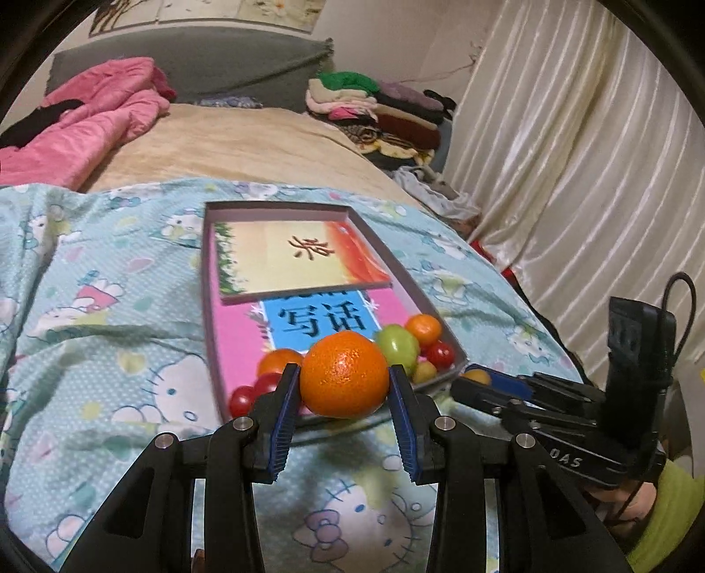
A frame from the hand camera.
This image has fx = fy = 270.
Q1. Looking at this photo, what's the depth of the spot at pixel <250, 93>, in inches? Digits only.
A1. 53.0

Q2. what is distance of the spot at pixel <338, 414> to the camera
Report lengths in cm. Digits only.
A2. 10.3

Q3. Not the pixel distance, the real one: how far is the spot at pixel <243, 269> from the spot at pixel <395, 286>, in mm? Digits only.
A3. 183

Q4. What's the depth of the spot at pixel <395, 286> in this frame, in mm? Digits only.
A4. 338

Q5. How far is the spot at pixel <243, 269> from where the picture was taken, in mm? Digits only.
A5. 274

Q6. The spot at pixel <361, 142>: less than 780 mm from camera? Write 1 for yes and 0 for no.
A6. 0

